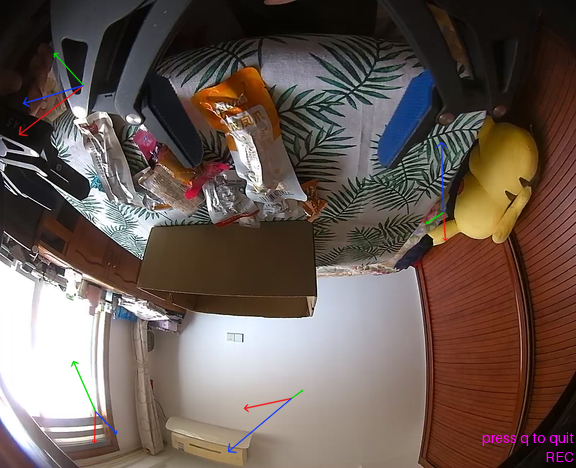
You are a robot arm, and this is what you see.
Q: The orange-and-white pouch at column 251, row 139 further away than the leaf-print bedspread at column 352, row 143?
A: No.
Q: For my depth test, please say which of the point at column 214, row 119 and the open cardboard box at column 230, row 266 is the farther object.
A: open cardboard box at column 230, row 266
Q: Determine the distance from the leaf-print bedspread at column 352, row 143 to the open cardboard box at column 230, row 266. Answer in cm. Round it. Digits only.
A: 23
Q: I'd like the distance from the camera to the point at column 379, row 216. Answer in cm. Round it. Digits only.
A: 34
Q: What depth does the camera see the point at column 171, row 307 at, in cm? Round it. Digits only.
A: 183
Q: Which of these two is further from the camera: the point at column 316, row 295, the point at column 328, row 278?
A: point at column 328, row 278
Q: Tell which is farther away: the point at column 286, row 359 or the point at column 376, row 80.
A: point at column 286, row 359
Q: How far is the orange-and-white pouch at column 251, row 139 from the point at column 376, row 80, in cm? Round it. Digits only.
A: 12
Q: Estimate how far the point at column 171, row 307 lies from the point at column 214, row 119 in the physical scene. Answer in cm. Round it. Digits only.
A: 215
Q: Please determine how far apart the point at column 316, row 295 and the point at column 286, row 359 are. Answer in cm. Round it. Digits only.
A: 190
